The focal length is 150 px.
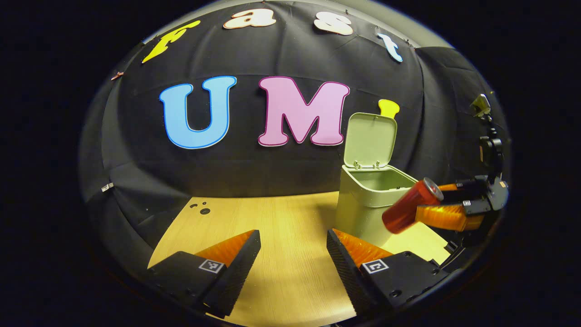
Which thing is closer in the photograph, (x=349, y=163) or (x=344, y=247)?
(x=344, y=247)

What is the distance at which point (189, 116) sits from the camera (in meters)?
0.416

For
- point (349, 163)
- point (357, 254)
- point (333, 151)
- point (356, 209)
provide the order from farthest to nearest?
point (333, 151) → point (349, 163) → point (356, 209) → point (357, 254)

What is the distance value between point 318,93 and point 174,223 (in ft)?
2.857

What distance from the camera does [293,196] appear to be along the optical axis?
73.1 centimetres

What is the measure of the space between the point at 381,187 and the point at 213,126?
68.2 centimetres

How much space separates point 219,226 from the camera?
0.493 m

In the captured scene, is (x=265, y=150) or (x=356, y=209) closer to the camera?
(x=356, y=209)

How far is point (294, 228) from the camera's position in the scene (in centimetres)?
51.0

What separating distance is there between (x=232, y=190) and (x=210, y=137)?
306mm

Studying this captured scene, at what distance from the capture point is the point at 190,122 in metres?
0.427

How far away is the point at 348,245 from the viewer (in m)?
0.105

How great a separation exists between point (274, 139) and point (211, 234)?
0.487 meters

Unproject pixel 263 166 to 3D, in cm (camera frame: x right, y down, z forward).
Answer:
(-11.2, -0.2, 60.0)

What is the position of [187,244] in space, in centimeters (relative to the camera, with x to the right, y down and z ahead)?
(-38.0, 32.0, 35.8)

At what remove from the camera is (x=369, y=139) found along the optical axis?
16.77 inches

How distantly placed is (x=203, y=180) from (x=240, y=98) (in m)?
0.434

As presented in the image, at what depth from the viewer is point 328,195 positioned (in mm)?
744

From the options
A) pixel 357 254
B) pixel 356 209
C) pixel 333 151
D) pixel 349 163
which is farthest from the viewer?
pixel 333 151

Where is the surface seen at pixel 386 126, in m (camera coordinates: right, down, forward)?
(0.333, -0.161, 0.407)

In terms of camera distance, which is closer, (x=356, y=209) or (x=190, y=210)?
(x=356, y=209)

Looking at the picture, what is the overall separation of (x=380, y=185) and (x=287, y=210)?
0.415m

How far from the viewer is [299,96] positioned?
0.474 metres
